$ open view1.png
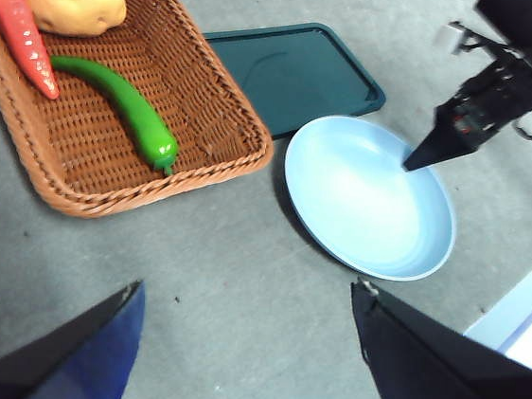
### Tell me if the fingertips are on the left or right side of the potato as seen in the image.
Right.

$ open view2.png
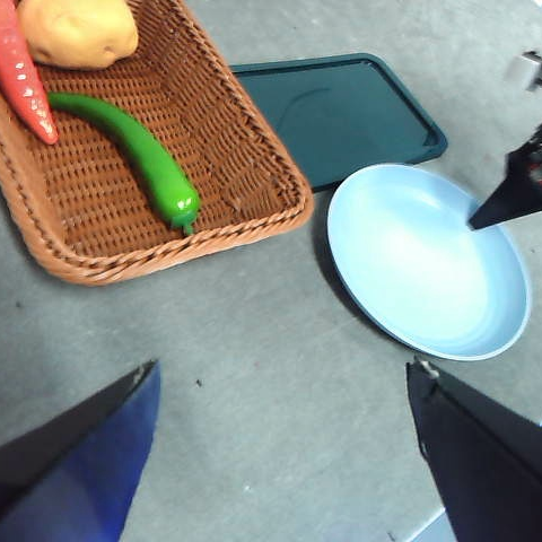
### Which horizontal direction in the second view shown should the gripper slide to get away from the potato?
Right.

